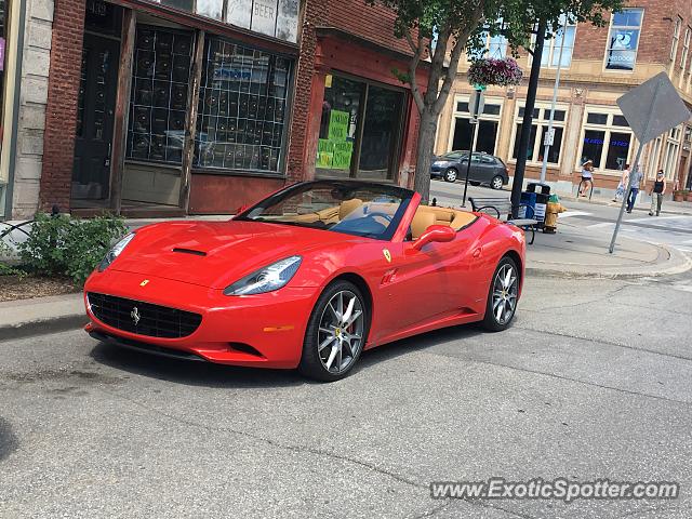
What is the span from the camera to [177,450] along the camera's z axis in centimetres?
404

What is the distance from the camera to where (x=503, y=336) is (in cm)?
754

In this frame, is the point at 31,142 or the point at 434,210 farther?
the point at 31,142

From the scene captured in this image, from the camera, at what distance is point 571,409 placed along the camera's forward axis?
17.6 feet

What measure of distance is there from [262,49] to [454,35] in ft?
11.2

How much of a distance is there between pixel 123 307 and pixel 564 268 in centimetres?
878

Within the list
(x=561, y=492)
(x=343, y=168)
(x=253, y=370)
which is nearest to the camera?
(x=561, y=492)

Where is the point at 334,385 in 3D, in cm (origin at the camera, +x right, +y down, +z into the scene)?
(-8, 87, 546)

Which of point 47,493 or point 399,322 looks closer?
point 47,493

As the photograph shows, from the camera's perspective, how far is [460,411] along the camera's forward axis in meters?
5.12

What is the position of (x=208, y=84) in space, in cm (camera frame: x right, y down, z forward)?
(-229, -290, 1318)

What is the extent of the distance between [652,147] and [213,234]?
1620 inches

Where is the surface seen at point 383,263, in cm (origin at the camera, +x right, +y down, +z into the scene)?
(28, 3, 588)

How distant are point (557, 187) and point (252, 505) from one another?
4058cm

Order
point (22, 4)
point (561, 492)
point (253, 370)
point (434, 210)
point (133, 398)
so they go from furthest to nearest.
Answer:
point (22, 4)
point (434, 210)
point (253, 370)
point (133, 398)
point (561, 492)

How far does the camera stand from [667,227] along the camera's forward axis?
25.3m

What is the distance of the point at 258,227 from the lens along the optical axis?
20.4 ft

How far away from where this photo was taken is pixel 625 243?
1738 cm

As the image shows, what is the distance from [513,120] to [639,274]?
105 ft

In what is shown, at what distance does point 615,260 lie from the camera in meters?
14.2

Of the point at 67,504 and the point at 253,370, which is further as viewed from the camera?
the point at 253,370

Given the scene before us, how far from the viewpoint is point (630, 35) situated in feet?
135

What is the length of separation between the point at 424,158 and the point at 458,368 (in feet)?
24.9
